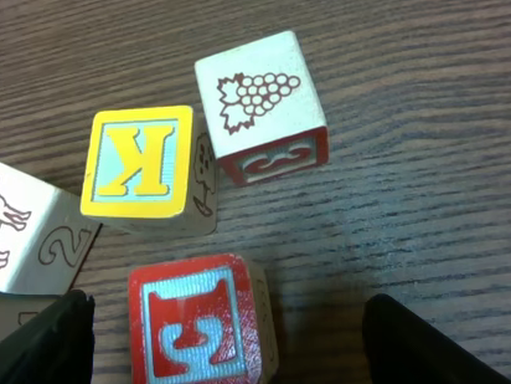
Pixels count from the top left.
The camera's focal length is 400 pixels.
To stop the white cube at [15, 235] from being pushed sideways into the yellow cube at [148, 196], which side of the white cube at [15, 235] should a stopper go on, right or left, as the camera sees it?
Right.
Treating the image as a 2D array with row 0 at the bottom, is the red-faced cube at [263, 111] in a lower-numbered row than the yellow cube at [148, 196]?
No.
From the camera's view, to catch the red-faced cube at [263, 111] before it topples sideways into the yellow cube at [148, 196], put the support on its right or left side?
Left.
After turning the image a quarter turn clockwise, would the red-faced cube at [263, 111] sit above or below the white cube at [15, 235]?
Below.
